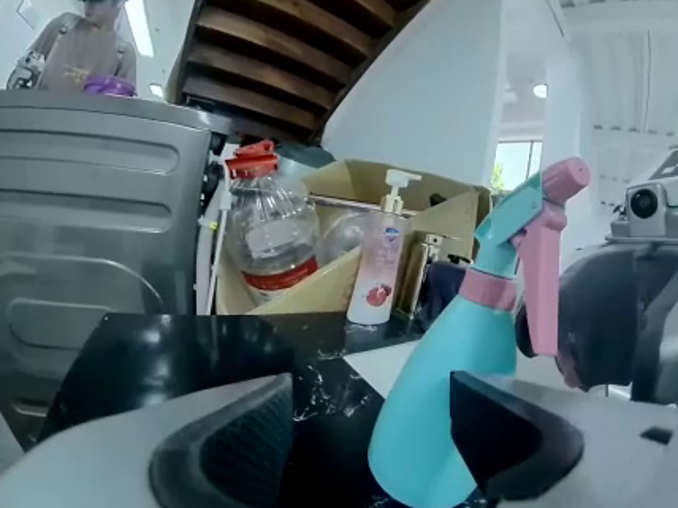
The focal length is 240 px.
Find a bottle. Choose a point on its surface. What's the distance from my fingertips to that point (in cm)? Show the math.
Where the fingertips would meet: pixel (383, 371), depth ≈ 11.0 cm
Bottle: pixel (387, 228), depth ≈ 36.6 cm
Ahead = object depth - fingertip depth = 36.6 - 11.0 = 25.6 cm
Right of the fingertips ≈ 2.3 cm
Down from the fingertips ≈ -10.5 cm
Straight-line distance = √(ahead² + right² + down²) = √(25.6² + 2.3² + (-10.5)²) = 27.8 cm
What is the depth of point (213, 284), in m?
0.379
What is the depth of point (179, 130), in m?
0.290
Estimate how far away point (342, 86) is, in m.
1.565
